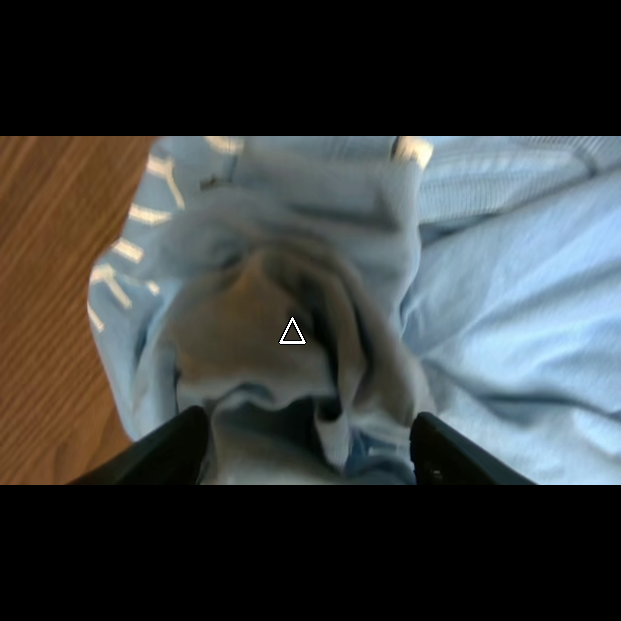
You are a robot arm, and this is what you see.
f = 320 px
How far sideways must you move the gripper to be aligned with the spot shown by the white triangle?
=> Left 0.2 inches.
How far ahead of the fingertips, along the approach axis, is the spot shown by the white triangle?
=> 0.6 inches.
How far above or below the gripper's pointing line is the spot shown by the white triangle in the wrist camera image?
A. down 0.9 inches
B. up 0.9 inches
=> B
